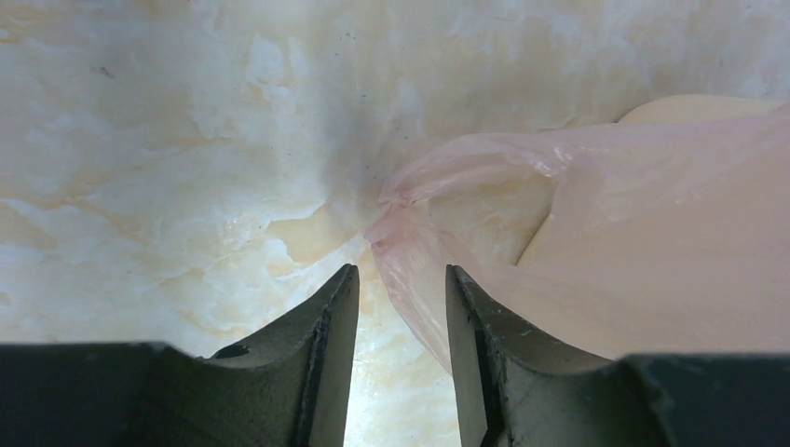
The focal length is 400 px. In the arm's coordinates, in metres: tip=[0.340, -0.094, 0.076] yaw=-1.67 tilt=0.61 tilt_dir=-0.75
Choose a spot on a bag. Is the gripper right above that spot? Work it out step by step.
Bag: pixel (632, 200)
Where the gripper would land: (353, 219)
Gap right in the picture ≈ 0.167 m
Gap up in the picture ≈ -0.004 m
Picture right, in the arm's axes = (cos(yaw), sin(yaw)) = (cos(-1.67), sin(-1.67)) = (-0.099, -0.995)
Picture up, in the arm's axes = (-sin(yaw), cos(yaw)) = (0.995, -0.099)
Move = gap right × picture right + gap up × picture up = 0.167 × (-0.099, -0.995) + (-0.004) × (0.995, -0.099) = (-0.021, -0.166) m
New position = tip + move = (0.340, -0.094) + (-0.021, -0.166) = (0.319, -0.260) m
Length of the move = √((-0.021)² + (-0.166)²) = 0.167 m
Lined up (within 0.02 m)? 0.167 ≥ 0.02, so no
